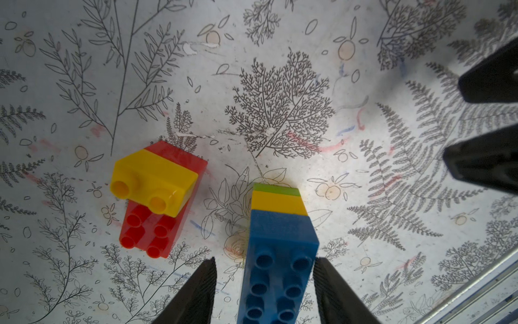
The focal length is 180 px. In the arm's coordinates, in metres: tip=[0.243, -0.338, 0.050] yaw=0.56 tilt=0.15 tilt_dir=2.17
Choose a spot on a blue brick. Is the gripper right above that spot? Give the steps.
Blue brick: pixel (280, 252)
Spot straight below the gripper: (262, 266)
Error right in the picture ≈ 0.008 m
Error up in the picture ≈ 0.017 m
Picture right, in the arm's axes = (cos(yaw), sin(yaw)) = (cos(0.56), sin(0.56)) = (0.847, 0.531)
Picture up, in the arm's axes = (-sin(yaw), cos(yaw)) = (-0.531, 0.847)
Move = error right * picture right + error up * picture up = 0.008 * (0.847, 0.531) + 0.017 * (-0.531, 0.847) = (-0.002, 0.019) m
Target = tip + move = (0.243, -0.338) + (-0.002, 0.019) = (0.241, -0.319) m
Length of the move = sqrt((-0.002)^2 + 0.019^2) = 0.019 m
Lined up (within 0.02 m)? 0.019 < 0.02, so yes
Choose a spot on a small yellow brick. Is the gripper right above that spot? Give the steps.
Small yellow brick: pixel (277, 203)
Spot straight below the gripper: (262, 266)
Error right in the picture ≈ 0.009 m
Error up in the picture ≈ 0.024 m
Picture right, in the arm's axes = (cos(yaw), sin(yaw)) = (cos(0.56), sin(0.56)) = (0.847, 0.531)
Picture up, in the arm's axes = (-sin(yaw), cos(yaw)) = (-0.531, 0.847)
Move = error right * picture right + error up * picture up = 0.009 * (0.847, 0.531) + 0.024 * (-0.531, 0.847) = (-0.005, 0.025) m
Target = tip + move = (0.243, -0.338) + (-0.005, 0.025) = (0.238, -0.313) m
Length of the move = sqrt((-0.005)^2 + 0.025^2) = 0.025 m
Lined up (within 0.02 m)? 0.025 >= 0.02, so no
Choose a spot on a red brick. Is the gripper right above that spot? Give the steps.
Red brick: pixel (151, 232)
Spot straight below the gripper: (262, 266)
Error right in the picture ≈ -0.068 m
Error up in the picture ≈ 0.005 m
Picture right, in the arm's axes = (cos(yaw), sin(yaw)) = (cos(0.56), sin(0.56)) = (0.847, 0.531)
Picture up, in the arm's axes = (-sin(yaw), cos(yaw)) = (-0.531, 0.847)
Move = error right * picture right + error up * picture up = -0.068 * (0.847, 0.531) + 0.005 * (-0.531, 0.847) = (-0.060, -0.032) m
Target = tip + move = (0.243, -0.338) + (-0.060, -0.032) = (0.183, -0.370) m
Length of the move = sqrt((-0.060)^2 + (-0.032)^2) = 0.068 m
Lined up (within 0.02 m)? 0.068 >= 0.02, so no
